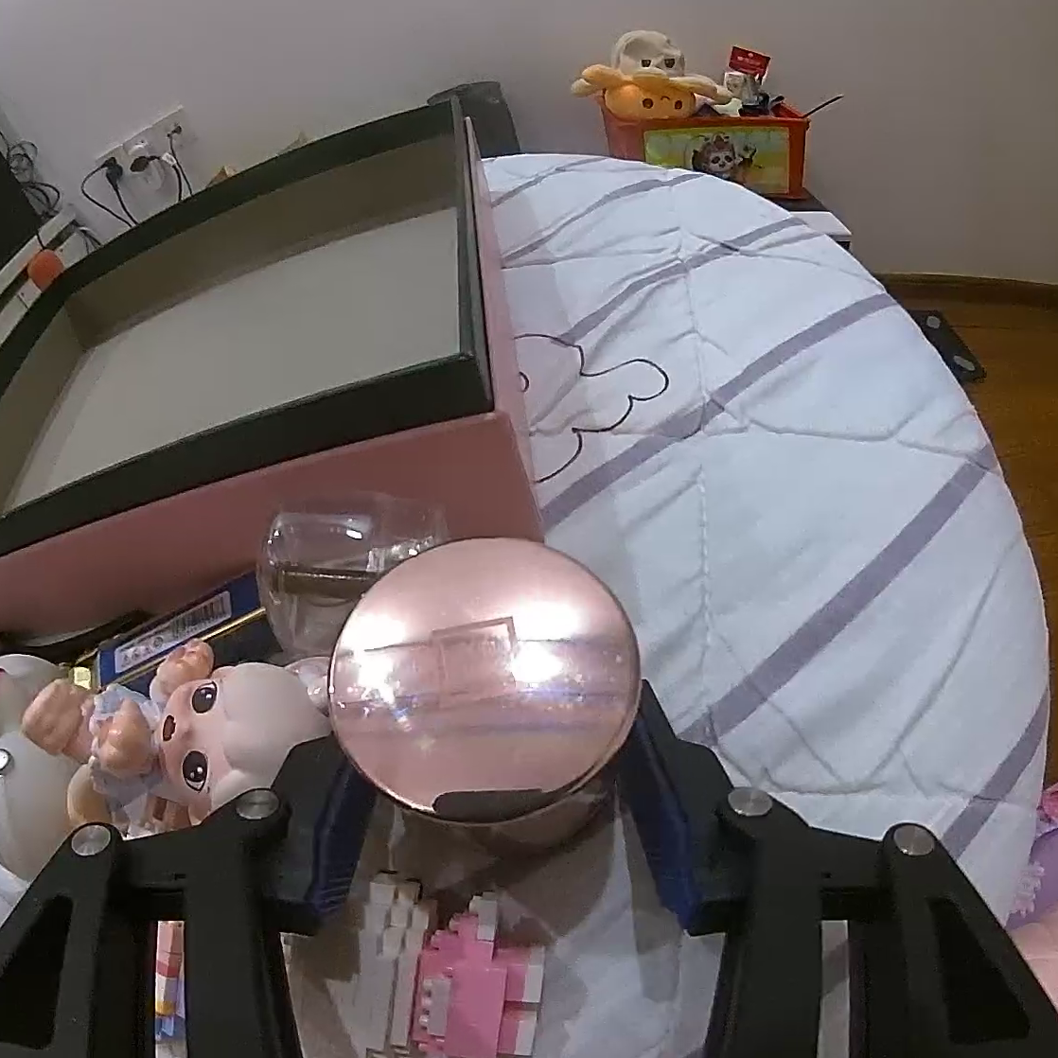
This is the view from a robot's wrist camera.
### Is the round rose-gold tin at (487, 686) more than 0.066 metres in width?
no

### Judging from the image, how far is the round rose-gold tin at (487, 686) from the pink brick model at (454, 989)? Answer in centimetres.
roughly 5.5 centimetres

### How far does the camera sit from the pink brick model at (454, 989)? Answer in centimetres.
That's 7.8 centimetres.

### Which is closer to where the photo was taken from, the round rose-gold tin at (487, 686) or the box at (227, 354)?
The round rose-gold tin, it seems.

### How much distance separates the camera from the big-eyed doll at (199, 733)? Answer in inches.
Roughly 4.0 inches from the viewpoint.

